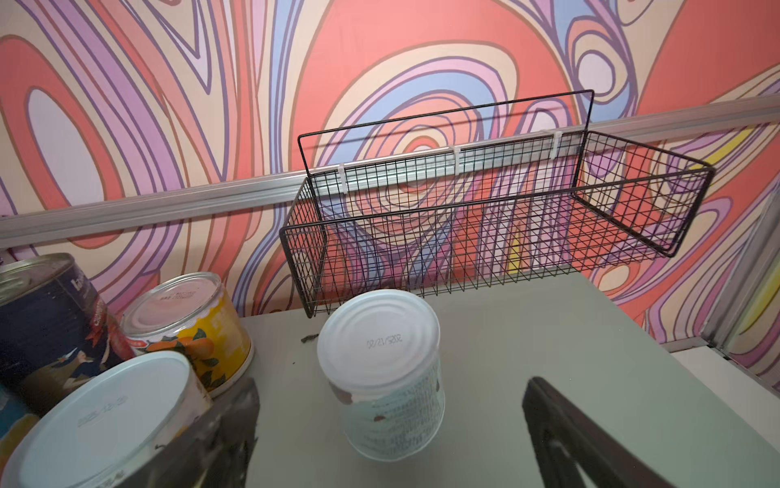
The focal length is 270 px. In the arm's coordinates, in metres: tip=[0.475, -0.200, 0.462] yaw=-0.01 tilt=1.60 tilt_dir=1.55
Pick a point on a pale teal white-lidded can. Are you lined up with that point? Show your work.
Pale teal white-lidded can: at (380, 372)
Spot straight below the gripper: below the picture
Offset right in the picture ≈ -0.008 m
Offset up in the picture ≈ 0.040 m
Picture right, in the arm's axes = (cos(yaw), sin(yaw)) = (cos(-0.01), sin(-0.01)) = (1.000, -0.010)
Picture up, in the arm's axes = (-sin(yaw), cos(yaw)) = (0.010, 1.000)
Move = offset right × picture right + offset up × picture up = -0.008 × (1.000, -0.010) + 0.040 × (0.010, 1.000) = (-0.008, 0.040) m
Target = tip + move = (0.475, -0.200) + (-0.008, 0.040) = (0.467, -0.160) m
Distance to move = √((-0.008)² + 0.040²) = 0.041 m
Lined up (within 0.02 m)? 0.041 ≥ 0.02, so no
